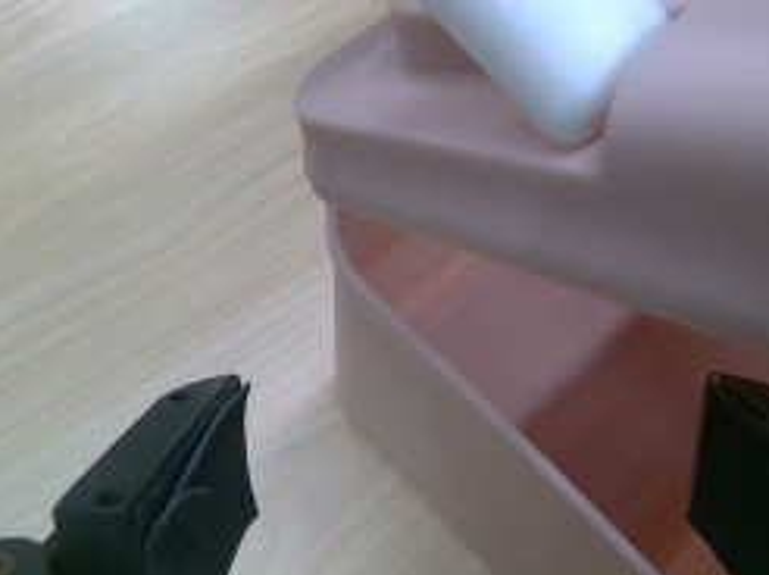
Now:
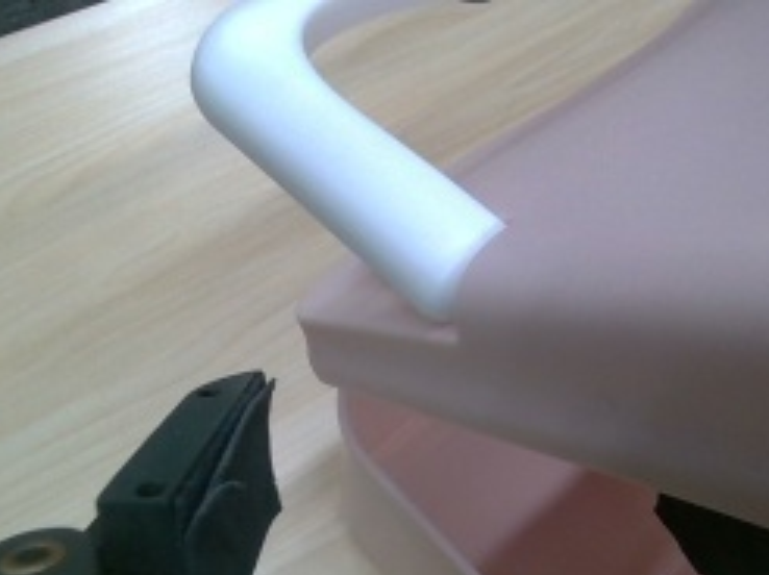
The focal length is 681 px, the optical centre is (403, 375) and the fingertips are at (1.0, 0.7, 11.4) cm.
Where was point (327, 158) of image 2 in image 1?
out of view
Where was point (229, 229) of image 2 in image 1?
[202, 89]
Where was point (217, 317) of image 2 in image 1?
[192, 185]
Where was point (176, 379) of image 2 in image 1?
[150, 254]
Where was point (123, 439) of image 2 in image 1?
[91, 321]
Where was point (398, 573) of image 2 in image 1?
[406, 453]
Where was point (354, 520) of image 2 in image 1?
[353, 398]
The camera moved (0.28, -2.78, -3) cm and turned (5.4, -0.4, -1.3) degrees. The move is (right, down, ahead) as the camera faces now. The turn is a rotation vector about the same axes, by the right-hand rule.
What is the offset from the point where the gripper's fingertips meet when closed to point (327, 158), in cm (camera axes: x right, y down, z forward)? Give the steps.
Same point in image 1: out of view, so can't triangulate
Depth by eye ~ 10.7 cm
Right of the camera = (x - centre x) * depth / focal length = (327 - 403) * 10.7 / 681 = -1.2 cm
Down from the camera = (y - centre y) * depth / focal length = (158 - 375) * 10.7 / 681 = -3.4 cm
From the fingertips = (right, down, depth) - fingertips = (-1.2, -3.4, 10.7) - (1.0, 0.7, 11.4) = (-2.2, -4.1, -0.7) cm
Would the fingertips close on that exact spot? no
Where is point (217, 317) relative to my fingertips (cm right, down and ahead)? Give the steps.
Same point in image 1: (192, 185)
Lens distortion: small
Without the rotation = (192, 185) rotated by (-5.4, 0.4, 1.3) degrees = (205, 248)
Shift in y = 248 - 317 = -69 px
Pixels from centre = 248 - 375 = -127 px
Depth = (focal length * move down - pixels from centre * move ahead) / shift = (681 * (-2.78) - (-127) * (-3)) / (-69) = (-1893.18 - 381) / (-69) = -2274.18 / (-69) = 33.0 cm
Right of the camera = (x - centre x) * depth / focal length = (217 - 403) * 33.0 / 681 = -9.0 cm
Down from the camera = (y - centre y) * depth / focal length = (317 - 375) * 33.0 / 681 = -2.8 cm
From the fingertips = (right, down, depth) - fingertips = (-9.0, -2.8, 33.0) - (1.0, 0.7, 11.4) = (-10.0, -3.5, 21.6) cm
Would the fingertips close on that exact spot? no
